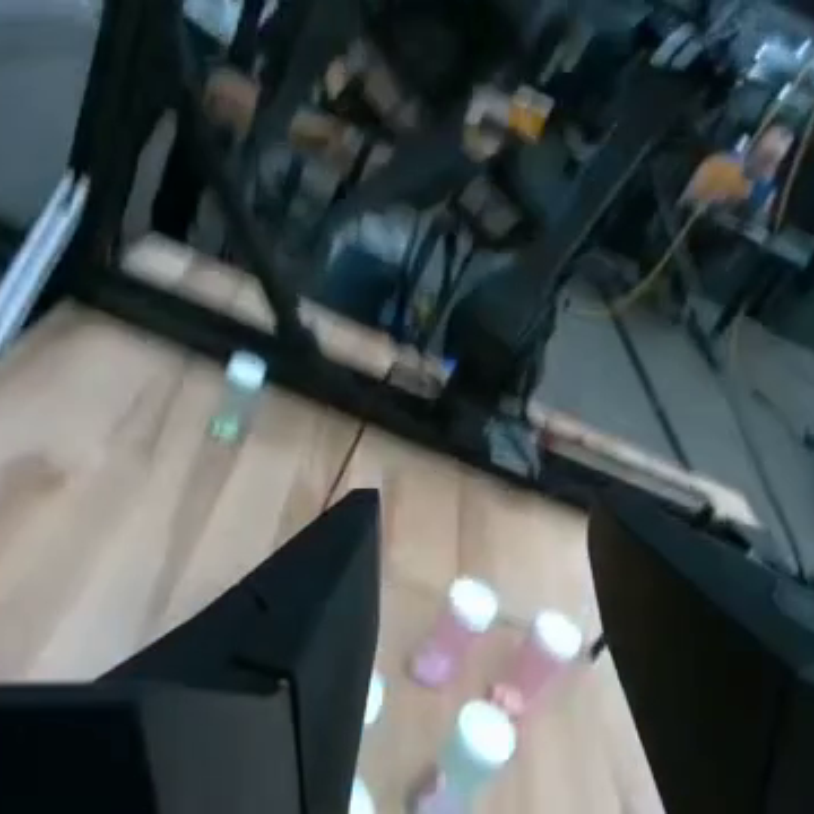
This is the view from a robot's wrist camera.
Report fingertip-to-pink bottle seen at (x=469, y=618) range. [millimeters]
276 millimeters.

